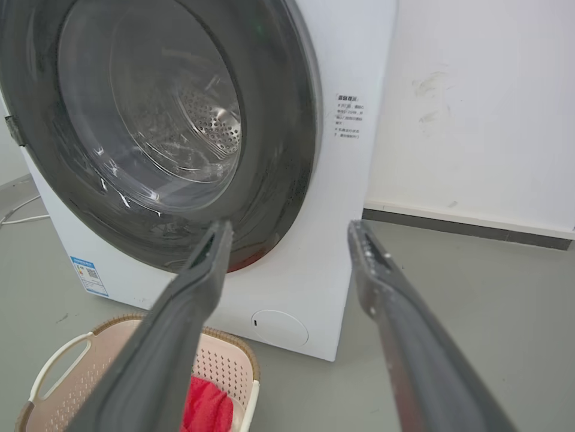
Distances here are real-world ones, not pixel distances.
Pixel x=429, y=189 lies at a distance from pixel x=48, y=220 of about 1.416 m.
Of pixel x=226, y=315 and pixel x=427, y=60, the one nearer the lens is pixel x=226, y=315.
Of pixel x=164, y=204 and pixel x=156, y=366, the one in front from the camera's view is pixel x=156, y=366.
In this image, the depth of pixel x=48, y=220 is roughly 1.111 m.
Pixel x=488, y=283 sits 0.843 m from the camera.
